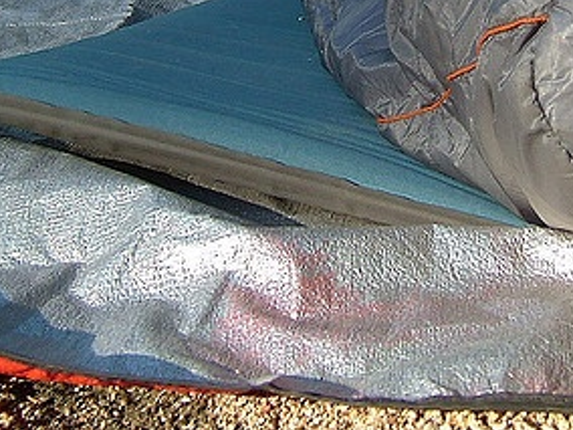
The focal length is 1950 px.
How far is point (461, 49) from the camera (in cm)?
136.6
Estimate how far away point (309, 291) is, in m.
1.321
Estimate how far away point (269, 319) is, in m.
1.303
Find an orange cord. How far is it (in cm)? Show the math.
Location: (465, 69)
Endpoints: (380, 124), (545, 15)
Size in the image = √((545 − 380)² + (124 − 15)²) = 198 px
Actual size ≈ 13.0 cm
Depth = focal length × actual size ÷ size in the image = 1950 × 13.0 ÷ 198 = 128.0 cm
